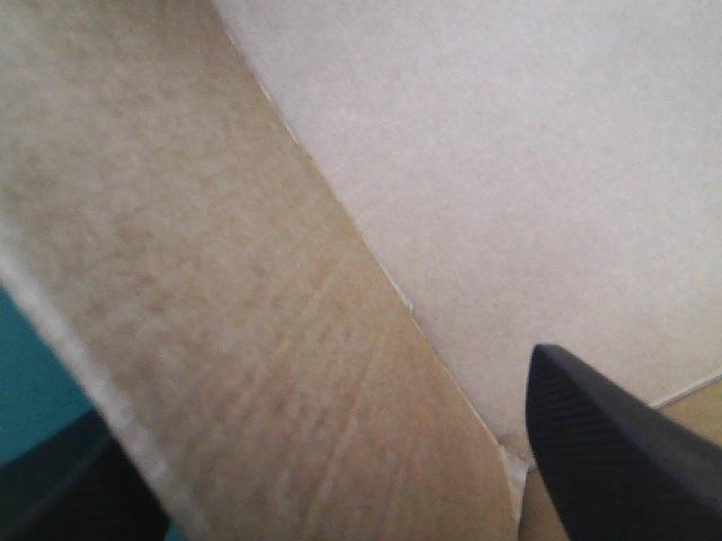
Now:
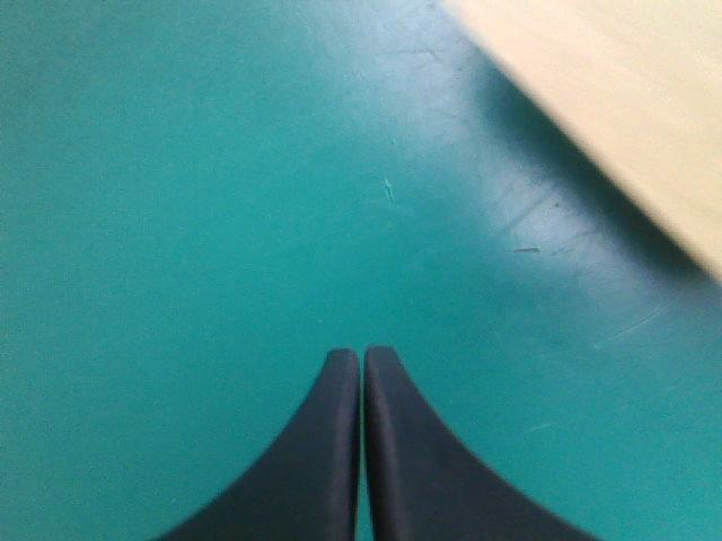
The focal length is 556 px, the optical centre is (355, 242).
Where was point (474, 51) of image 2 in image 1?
out of view
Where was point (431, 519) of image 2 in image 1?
on the gripper
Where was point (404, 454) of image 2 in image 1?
on the gripper
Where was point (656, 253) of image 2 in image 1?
out of view
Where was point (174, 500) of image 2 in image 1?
out of view
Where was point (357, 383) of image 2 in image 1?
on the gripper
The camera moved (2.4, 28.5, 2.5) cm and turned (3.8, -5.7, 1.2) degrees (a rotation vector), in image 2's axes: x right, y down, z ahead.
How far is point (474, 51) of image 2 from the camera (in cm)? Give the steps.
In image 1: out of view, so can't triangulate
Depth by eye ≈ 18.2 cm
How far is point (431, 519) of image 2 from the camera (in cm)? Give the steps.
In image 1: it moves with the camera, so can't triangulate
Depth by eye ≈ 6.1 cm
